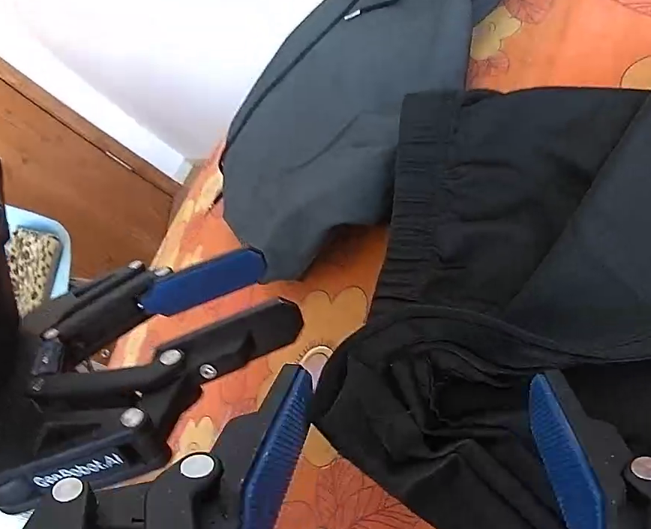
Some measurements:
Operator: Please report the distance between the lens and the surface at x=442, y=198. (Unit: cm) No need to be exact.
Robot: 21 centimetres
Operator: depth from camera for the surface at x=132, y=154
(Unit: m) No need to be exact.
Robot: 1.59 metres
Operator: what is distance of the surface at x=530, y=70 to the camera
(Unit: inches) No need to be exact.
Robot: 10 inches
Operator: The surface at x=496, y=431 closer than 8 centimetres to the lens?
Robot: No
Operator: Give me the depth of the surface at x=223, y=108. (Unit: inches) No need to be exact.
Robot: 42 inches
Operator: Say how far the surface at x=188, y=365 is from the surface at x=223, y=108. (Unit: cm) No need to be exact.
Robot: 102 centimetres
